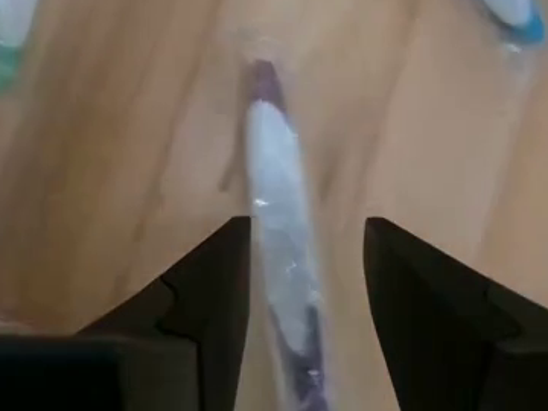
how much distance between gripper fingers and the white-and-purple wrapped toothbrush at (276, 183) 0.8 in.
